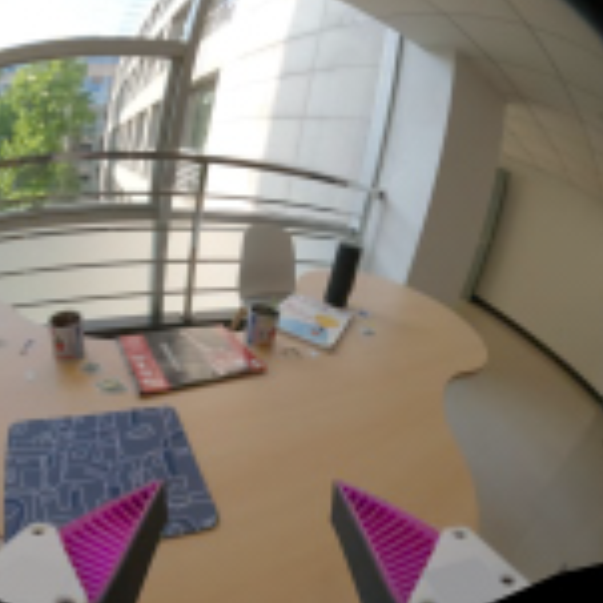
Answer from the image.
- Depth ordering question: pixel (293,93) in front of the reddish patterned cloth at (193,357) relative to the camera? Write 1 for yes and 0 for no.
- 0
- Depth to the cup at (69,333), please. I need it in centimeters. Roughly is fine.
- About 57 centimeters.
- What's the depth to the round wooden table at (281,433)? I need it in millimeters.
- About 574 millimeters.
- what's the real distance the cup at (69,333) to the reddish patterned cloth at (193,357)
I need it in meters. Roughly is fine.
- About 0.27 meters.
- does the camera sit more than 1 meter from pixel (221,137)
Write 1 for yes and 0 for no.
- 1
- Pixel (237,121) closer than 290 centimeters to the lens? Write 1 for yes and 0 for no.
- 1
